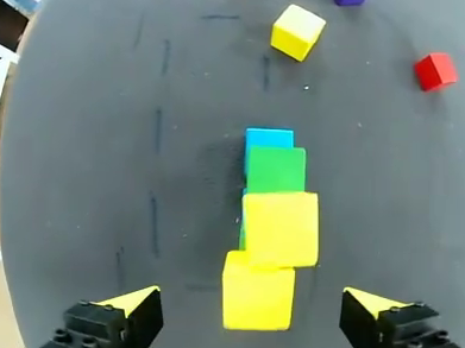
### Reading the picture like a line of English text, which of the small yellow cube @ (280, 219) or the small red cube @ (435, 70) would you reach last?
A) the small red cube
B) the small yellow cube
A)

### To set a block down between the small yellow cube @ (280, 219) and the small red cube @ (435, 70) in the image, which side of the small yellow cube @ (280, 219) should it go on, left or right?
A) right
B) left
A)

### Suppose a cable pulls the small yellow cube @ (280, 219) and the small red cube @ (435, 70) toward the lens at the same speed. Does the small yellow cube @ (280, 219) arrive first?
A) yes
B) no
A)

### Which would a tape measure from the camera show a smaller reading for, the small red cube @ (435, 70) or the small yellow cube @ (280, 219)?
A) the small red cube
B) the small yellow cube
B)

